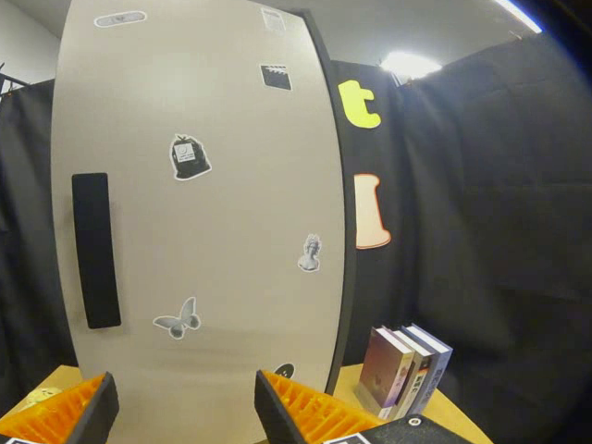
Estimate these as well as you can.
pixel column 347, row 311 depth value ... 42 cm
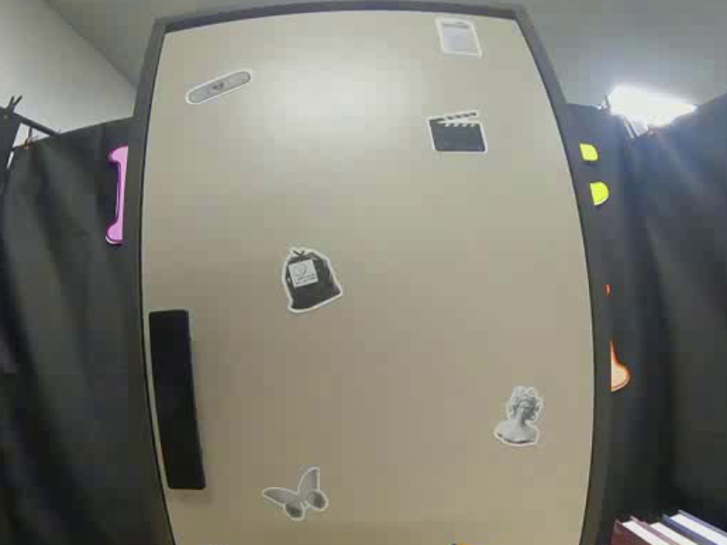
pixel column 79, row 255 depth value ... 98 cm
